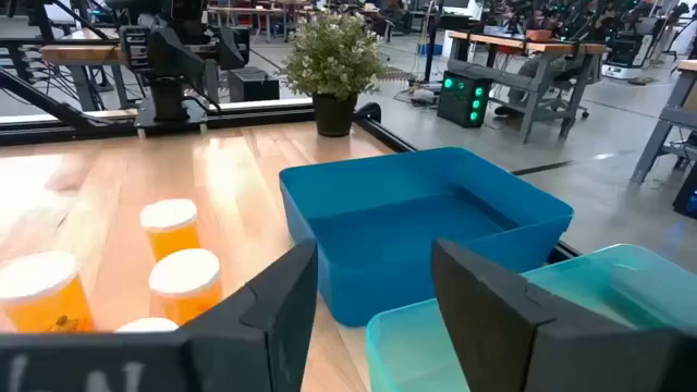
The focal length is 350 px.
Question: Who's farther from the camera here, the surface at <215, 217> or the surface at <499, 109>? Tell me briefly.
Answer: the surface at <499, 109>

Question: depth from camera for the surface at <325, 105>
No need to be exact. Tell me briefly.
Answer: Around 62 cm.

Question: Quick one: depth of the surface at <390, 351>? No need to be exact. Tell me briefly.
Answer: 23 cm or so.

